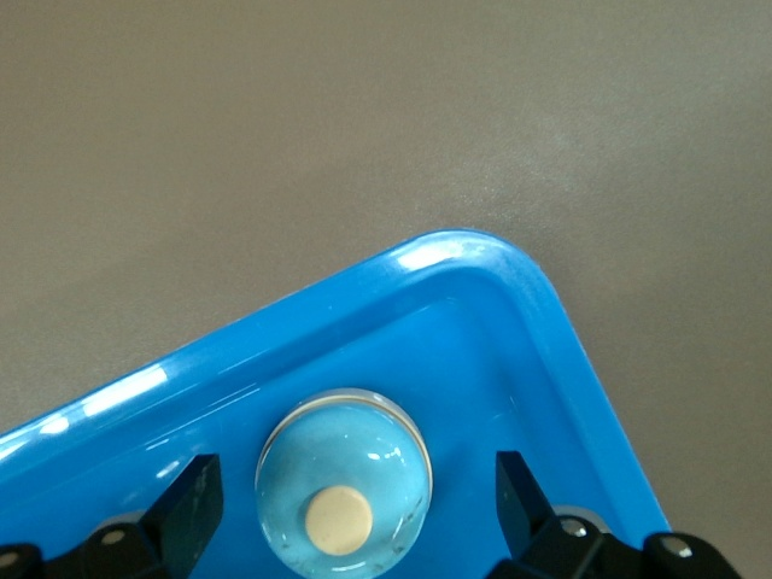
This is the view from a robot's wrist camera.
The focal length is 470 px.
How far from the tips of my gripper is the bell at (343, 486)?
0.9 in
